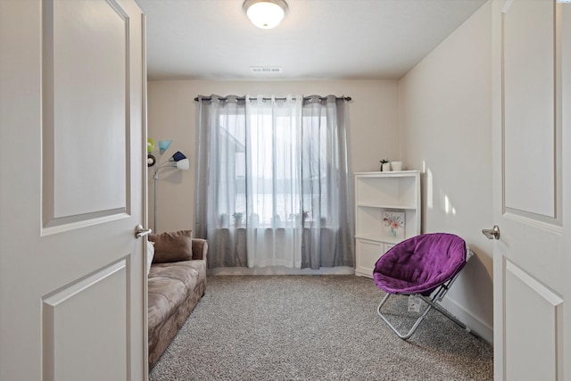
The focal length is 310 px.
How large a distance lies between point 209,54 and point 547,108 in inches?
117

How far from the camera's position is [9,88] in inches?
26.9

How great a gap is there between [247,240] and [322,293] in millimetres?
1156

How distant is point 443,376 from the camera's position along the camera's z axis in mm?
1843

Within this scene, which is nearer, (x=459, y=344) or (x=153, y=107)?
(x=459, y=344)

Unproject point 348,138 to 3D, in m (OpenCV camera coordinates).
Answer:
(0.80, -0.66, 3.99)

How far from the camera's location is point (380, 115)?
407 centimetres

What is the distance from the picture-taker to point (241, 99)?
3.96 m

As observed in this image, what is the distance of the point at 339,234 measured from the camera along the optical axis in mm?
3977

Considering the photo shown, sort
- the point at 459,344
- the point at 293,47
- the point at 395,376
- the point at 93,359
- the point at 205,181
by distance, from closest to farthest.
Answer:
1. the point at 93,359
2. the point at 395,376
3. the point at 459,344
4. the point at 293,47
5. the point at 205,181

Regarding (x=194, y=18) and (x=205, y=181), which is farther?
(x=205, y=181)

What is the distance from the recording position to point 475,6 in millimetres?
2352

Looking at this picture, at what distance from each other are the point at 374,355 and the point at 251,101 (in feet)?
10.2

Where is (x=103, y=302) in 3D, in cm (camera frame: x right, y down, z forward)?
(-63, 39, 108)

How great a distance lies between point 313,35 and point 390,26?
652 millimetres

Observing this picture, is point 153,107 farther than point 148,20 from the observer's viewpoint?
Yes

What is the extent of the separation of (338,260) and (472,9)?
9.39 ft

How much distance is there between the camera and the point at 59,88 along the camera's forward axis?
33.7 inches

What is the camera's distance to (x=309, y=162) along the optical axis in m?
3.93

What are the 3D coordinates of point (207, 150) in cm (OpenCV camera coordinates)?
(-98, -50, 394)

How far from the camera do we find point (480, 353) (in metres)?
2.10

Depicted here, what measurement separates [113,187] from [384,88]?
3.71 m

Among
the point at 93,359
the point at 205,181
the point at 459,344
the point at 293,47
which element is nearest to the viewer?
the point at 93,359
